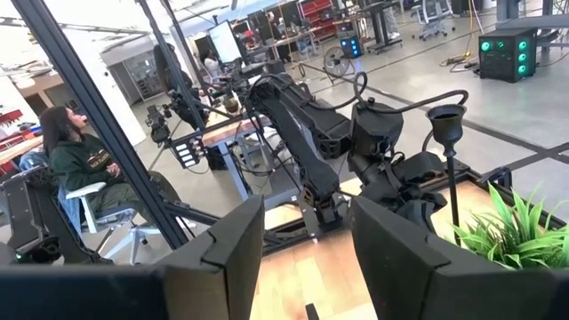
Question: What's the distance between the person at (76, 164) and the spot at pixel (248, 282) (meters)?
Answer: I'd say 2.393 m.

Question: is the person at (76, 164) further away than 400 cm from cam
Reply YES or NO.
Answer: NO

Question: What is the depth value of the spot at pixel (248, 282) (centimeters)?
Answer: Approximately 8.2 cm.

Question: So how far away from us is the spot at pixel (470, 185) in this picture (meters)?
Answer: I'd say 0.701 m.

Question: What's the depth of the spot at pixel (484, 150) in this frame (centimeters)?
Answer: Depth: 219.4 cm.

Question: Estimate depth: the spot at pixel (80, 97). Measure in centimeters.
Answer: Roughly 53.5 cm from the viewpoint.

